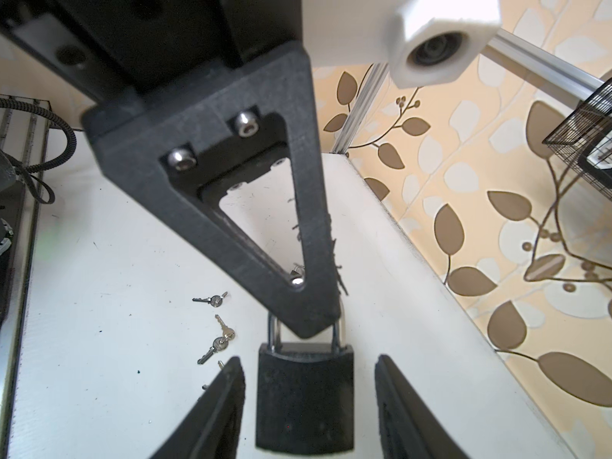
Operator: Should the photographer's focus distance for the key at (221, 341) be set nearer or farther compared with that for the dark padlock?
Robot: farther
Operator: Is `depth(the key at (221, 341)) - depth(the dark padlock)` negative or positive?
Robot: positive
